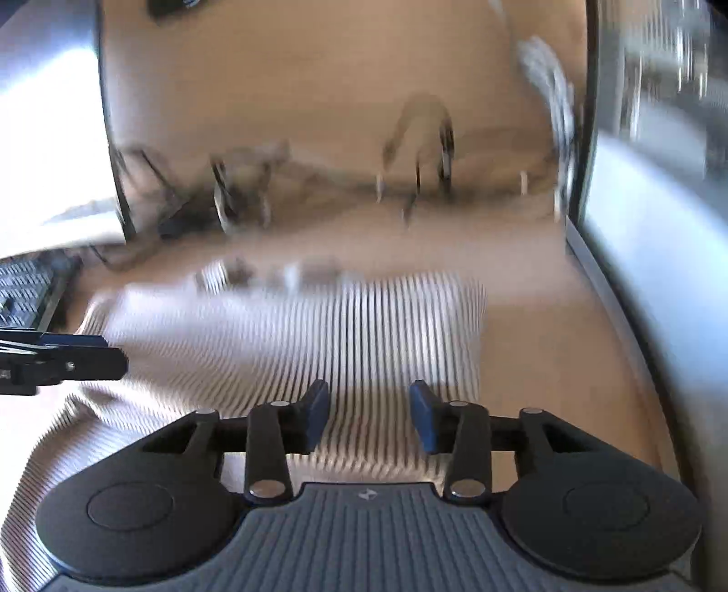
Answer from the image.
Q: What depth would a depth sensor at the camera report for the surface at (225, 127) (centimetres)? Round it.
A: 34
Q: What is the distance between the camera and the surface at (475, 200) (centimetres)? Round it.
A: 35
Q: Does the surface at (174, 225) lie farther from the camera than the surface at (258, 37)?
A: yes
Q: How far does the surface at (464, 79) lie from the point of view of this shot (centimetres)? Round it.
A: 28
Q: Checking: how far is the surface at (386, 177) from my camera right now (centimetres)? Round it.
A: 35
Q: please estimate depth for the surface at (381, 93)
I need it in centimetres. Round it.
A: 30
